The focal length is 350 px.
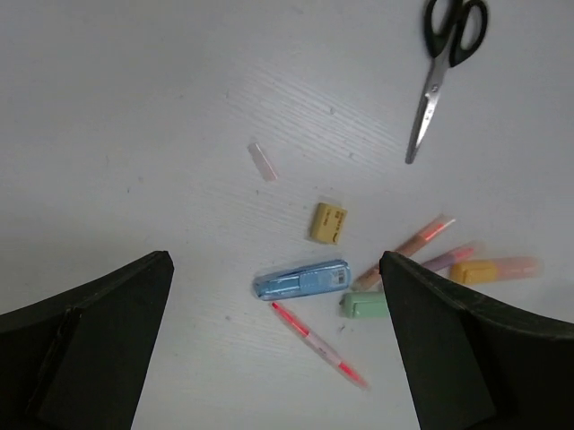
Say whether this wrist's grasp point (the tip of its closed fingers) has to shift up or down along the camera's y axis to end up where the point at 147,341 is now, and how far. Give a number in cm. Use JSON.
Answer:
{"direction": "down", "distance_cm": 2.7}

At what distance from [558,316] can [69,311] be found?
0.518 meters

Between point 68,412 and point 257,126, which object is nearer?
point 68,412

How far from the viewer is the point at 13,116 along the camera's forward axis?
23.1 centimetres

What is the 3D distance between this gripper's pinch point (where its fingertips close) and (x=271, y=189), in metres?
0.147

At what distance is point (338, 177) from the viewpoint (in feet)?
1.006

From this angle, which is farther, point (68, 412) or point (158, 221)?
point (158, 221)

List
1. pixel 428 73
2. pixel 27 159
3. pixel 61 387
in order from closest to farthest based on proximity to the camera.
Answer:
1. pixel 61 387
2. pixel 27 159
3. pixel 428 73

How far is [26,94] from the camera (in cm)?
23.1

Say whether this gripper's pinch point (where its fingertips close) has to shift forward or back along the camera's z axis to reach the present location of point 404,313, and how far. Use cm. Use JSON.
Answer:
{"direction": "back", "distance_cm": 2.7}

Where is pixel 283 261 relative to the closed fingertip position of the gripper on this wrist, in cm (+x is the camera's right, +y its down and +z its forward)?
(0.1, 1.9, 15.4)

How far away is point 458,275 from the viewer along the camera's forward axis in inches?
13.97

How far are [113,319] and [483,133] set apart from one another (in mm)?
363

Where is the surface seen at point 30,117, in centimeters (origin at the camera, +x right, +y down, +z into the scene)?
(-17.5, -6.9, 23.3)

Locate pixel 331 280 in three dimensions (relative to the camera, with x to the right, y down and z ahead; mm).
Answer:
(36, 53, 306)

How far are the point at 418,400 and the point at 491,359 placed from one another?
0.050 meters

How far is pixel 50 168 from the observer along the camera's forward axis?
0.242m

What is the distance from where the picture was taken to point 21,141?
0.234m

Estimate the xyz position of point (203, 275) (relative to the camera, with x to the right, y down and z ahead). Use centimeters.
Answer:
(-7.0, 4.5, 28.5)

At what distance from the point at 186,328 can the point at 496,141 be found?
345 mm

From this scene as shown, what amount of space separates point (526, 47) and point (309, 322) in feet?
1.126

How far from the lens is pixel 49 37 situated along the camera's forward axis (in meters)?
0.229

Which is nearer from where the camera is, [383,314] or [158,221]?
[158,221]

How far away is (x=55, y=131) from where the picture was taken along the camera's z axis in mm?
239

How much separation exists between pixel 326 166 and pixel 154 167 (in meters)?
0.139

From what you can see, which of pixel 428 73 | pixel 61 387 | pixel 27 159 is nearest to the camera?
pixel 61 387

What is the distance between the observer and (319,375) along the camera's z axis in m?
0.334
